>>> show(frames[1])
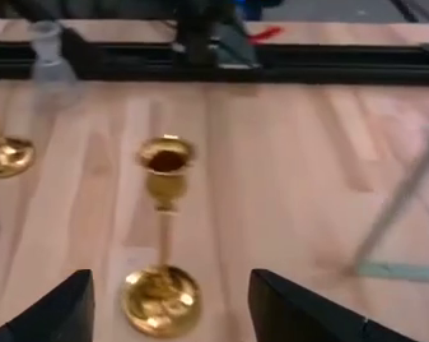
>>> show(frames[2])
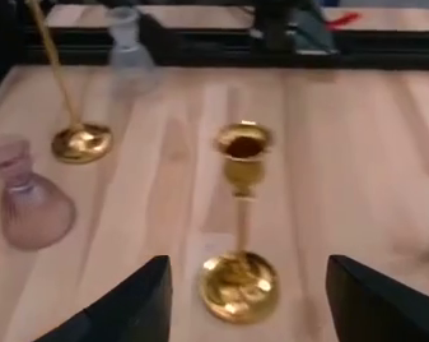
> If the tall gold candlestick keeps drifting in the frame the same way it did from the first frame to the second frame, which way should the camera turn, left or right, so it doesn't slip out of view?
right
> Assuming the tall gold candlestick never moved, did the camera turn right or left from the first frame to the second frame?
left
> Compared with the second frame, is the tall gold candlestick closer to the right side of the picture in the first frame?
no
